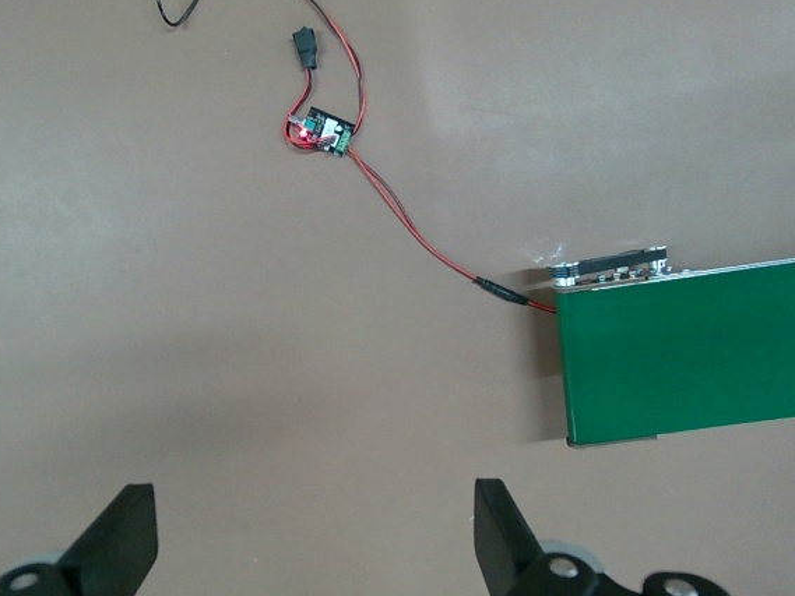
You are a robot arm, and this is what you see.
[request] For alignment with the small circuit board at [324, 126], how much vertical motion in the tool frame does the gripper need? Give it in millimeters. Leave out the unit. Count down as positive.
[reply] -192
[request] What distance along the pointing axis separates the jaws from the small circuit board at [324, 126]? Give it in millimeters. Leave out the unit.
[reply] 396
